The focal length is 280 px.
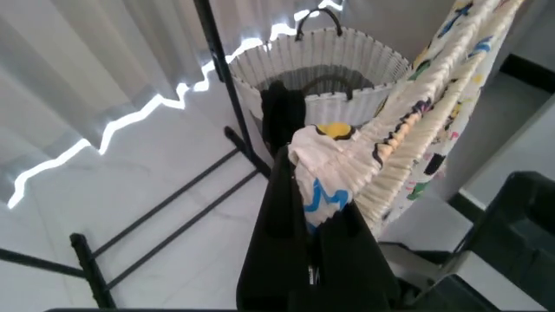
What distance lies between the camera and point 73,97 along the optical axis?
1075 mm

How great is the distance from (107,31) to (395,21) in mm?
1271

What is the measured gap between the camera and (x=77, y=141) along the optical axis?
117.8 centimetres

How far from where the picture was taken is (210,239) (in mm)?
1027

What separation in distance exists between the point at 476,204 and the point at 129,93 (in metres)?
1.390

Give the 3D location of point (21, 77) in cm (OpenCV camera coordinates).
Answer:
(-84.0, -26.3, 91.5)

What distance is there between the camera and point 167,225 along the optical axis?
1.070 metres

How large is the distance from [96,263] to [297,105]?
36.46 inches

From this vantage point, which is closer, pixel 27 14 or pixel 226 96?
pixel 27 14

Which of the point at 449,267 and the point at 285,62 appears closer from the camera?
the point at 449,267

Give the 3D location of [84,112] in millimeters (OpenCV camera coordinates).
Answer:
(-782, -184, 1135)

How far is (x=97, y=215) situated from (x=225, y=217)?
51.7 cm

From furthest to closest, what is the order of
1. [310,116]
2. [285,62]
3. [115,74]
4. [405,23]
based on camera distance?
[405,23], [115,74], [285,62], [310,116]

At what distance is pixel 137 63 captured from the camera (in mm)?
1160

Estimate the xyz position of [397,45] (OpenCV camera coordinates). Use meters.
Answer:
(0.613, -0.568, 1.422)

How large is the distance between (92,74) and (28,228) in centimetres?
65.5

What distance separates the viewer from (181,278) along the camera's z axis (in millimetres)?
963

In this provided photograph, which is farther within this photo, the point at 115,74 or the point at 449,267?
the point at 115,74

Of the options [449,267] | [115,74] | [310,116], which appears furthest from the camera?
[115,74]

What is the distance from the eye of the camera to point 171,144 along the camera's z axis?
1263 millimetres

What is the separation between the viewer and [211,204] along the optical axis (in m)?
1.097

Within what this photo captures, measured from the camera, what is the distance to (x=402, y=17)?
52.71 inches

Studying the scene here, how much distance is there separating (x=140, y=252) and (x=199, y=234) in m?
0.220
